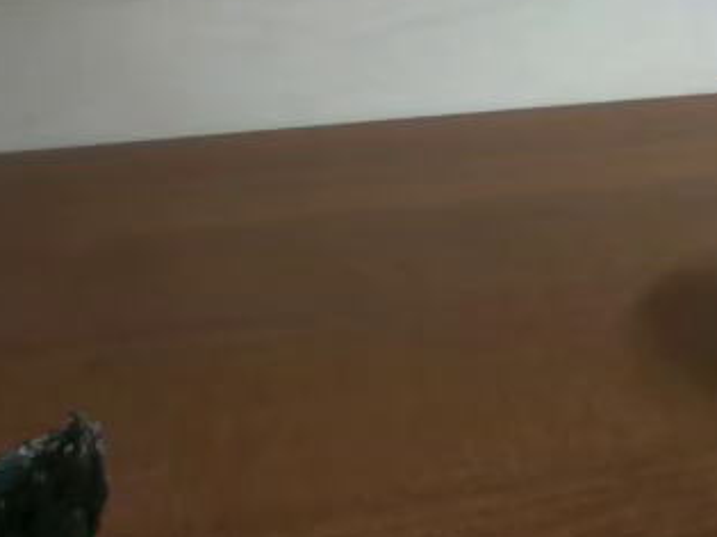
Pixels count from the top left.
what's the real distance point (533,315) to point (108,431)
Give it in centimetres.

I'd say 21.2 cm.

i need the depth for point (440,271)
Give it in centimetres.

Estimated at 43.1 cm.

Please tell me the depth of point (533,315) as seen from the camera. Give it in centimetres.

About 38.7 cm.

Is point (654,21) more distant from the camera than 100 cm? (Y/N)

N

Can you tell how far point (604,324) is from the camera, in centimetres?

Roughly 37.4 cm.

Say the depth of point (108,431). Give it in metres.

0.357 m, roughly.

